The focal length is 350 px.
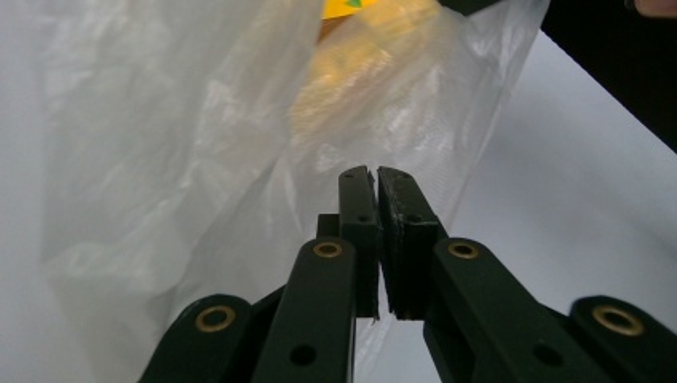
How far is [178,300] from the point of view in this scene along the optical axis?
0.556 feet

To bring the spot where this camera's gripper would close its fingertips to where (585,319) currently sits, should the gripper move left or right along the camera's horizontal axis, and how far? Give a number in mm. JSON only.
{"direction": "right", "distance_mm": 31}

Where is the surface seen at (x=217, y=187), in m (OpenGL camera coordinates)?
(-0.066, 0.002, -0.191)

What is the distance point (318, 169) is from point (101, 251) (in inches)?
4.60

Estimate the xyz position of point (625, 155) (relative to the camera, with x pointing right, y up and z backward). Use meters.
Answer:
(0.255, 0.031, -0.303)

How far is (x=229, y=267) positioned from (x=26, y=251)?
89mm

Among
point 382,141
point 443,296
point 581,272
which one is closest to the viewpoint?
point 443,296

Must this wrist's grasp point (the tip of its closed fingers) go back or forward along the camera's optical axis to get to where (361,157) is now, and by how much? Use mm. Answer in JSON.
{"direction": "forward", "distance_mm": 97}

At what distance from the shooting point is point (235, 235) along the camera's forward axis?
0.618 feet

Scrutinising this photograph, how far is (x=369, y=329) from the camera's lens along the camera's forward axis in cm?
19.0

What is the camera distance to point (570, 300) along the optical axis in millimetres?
235

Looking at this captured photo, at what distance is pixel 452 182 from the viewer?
0.236 m

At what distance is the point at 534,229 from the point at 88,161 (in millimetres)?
280

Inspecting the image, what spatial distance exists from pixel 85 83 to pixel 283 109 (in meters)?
0.107

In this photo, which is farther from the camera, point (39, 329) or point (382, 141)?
point (382, 141)

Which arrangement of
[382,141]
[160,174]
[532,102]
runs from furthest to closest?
[532,102], [382,141], [160,174]

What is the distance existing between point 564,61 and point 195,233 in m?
0.351

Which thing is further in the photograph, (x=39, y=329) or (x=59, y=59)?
(x=59, y=59)

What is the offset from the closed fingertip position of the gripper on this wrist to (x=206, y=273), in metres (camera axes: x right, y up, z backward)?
(-0.078, -0.036, -0.066)

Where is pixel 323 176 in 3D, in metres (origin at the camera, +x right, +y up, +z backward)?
(-0.008, 0.008, -0.204)

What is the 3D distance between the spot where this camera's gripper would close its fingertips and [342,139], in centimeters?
10.4

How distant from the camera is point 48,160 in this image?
0.169 m

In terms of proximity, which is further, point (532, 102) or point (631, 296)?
point (532, 102)

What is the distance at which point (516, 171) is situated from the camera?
10.22 inches

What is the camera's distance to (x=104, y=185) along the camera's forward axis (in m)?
0.172

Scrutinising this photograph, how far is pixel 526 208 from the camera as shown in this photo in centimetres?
25.1

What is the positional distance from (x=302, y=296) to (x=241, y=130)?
0.533 feet
